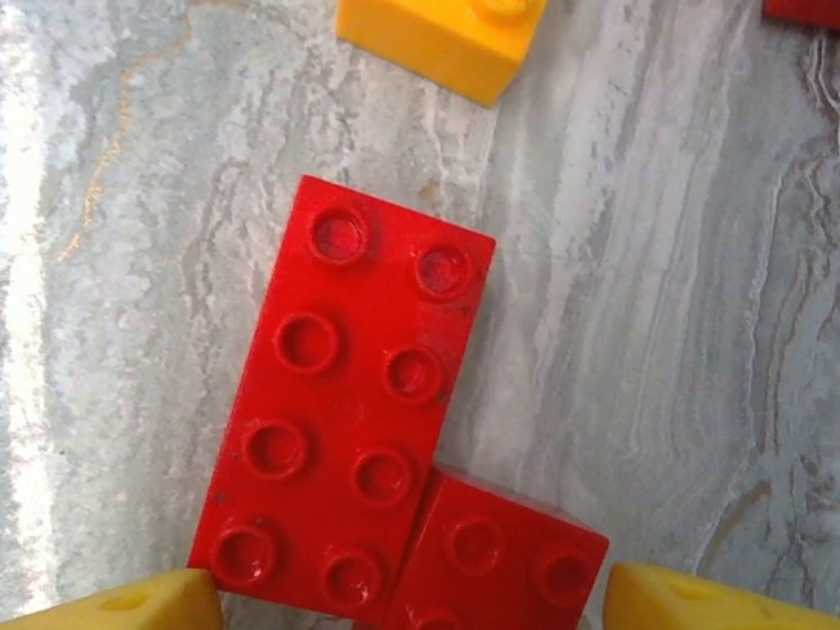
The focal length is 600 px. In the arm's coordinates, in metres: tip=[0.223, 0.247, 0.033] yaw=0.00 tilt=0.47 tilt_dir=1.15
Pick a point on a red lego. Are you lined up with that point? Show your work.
Red lego: pixel (370, 303)
Where the gripper would land: (412, 596)
Gap right in the picture ≈ -0.006 m
Gap up in the picture ≈ 0.045 m
Picture right, in the arm's axes = (cos(yaw), sin(yaw)) = (cos(0.00), sin(0.00)) = (1.000, 0.000)
Picture up, in the arm's axes = (-sin(yaw), cos(yaw)) = (0.000, 1.000)
Move = gap right · picture right + gap up · picture up = -0.006 · (1.000, 0.000) + 0.045 · (0.000, 1.000) = (-0.006, 0.045) m
Target = tip + move = (0.223, 0.247) + (-0.006, 0.045) = (0.217, 0.292) m
Distance to move = √((-0.006)² + 0.045²) = 0.045 m
Lined up (within 0.02 m)? 0.045 ≥ 0.02, so no
